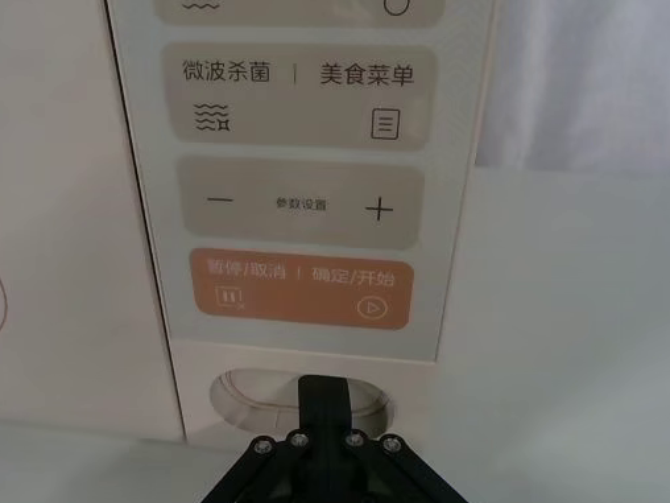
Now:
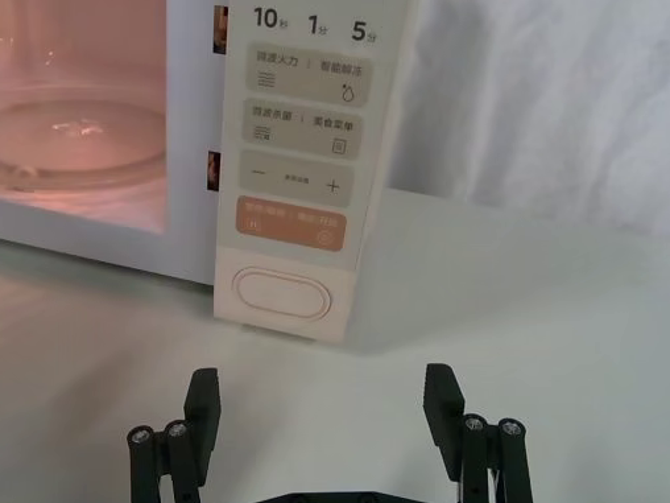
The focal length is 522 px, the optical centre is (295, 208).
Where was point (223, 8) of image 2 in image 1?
out of view
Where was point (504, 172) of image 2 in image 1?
[569, 120]
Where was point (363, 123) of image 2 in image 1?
[436, 64]
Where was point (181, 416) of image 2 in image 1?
out of view
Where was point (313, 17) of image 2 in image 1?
out of view
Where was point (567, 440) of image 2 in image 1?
out of view
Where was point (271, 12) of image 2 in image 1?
out of view
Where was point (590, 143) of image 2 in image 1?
out of view
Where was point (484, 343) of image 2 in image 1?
[641, 409]
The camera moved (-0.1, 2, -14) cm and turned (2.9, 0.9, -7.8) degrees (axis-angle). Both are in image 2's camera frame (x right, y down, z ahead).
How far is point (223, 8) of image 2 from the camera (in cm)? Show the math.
Same point in image 1: out of view, so can't triangulate
Estimated depth ≈ 23.8 cm
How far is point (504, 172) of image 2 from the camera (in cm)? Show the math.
Same point in image 1: (569, 120)
Lens distortion: small
With the camera's turn undone = (569, 120) rotated by (-2.9, -0.9, 7.8) degrees = (565, 184)
Shift in x = 565 − 504 = 61 px
Pixels from centre = 565 − 295 = 270 px
Depth = (focal length × move right − pixels from centre × move ahead) / shift = (522 × (-0.1) − 270 × (-14)) / 61 = (-52.2 − (-3780)) / 61 = 3727.8 / 61 = 61.1 cm
